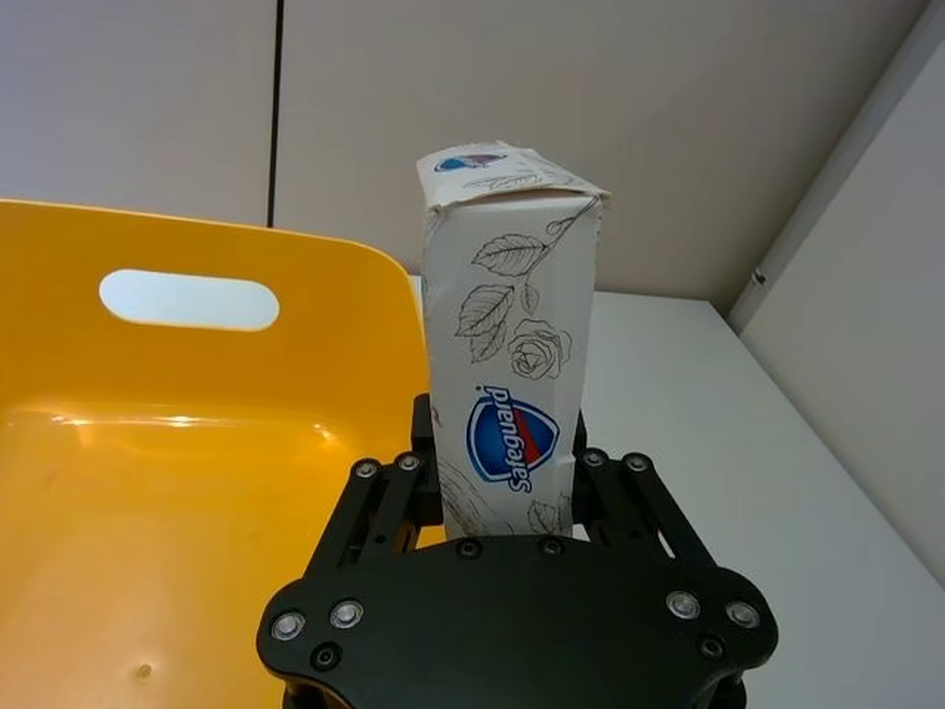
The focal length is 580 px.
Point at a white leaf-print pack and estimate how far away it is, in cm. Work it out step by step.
Pixel: (510, 340)
Endpoints: (428, 341), (589, 339)
Span in the image = √((589 − 428)² + (341 − 339)²) = 161 px
Physical span ≈ 3.2 cm
Distance from the camera = focal length × physical span / span in the image = 580 × 3.2 / 161 = 11.5 cm
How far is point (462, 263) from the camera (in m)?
0.106
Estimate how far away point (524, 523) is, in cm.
13.8
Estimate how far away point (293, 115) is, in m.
0.392
